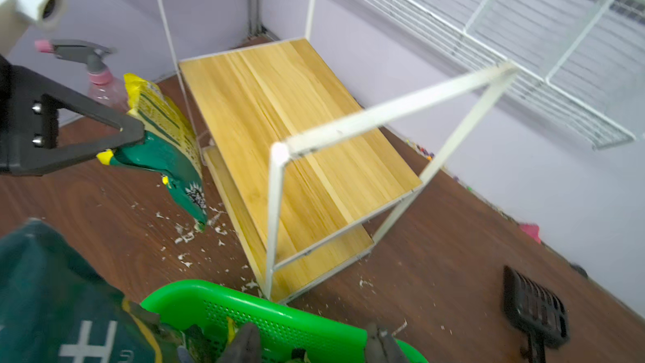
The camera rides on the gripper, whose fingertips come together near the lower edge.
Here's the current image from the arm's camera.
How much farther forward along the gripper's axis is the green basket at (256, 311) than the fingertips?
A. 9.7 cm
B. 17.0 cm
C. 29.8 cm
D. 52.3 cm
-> B. 17.0 cm
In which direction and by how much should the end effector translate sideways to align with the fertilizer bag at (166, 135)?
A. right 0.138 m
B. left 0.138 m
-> B. left 0.138 m
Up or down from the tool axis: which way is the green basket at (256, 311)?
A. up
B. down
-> B. down
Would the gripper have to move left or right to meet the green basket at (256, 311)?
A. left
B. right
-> A. left
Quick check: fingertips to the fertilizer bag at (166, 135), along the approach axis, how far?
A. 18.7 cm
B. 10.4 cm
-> A. 18.7 cm
